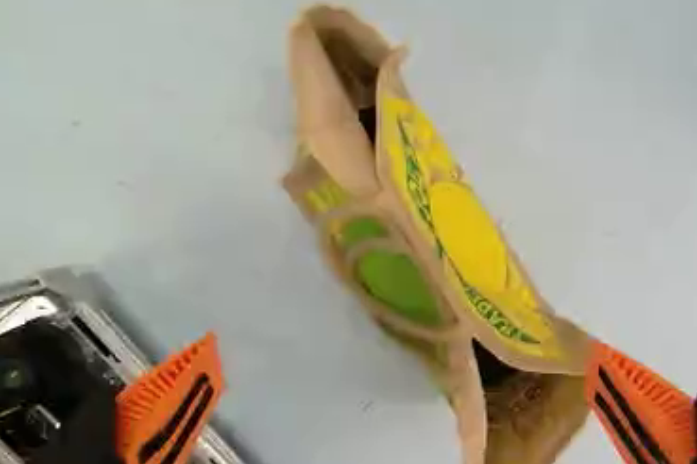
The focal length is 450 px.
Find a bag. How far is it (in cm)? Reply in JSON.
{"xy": [410, 238], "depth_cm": 40.6}
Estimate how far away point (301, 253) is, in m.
0.688
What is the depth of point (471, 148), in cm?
69.1
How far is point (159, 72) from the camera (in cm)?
63.7
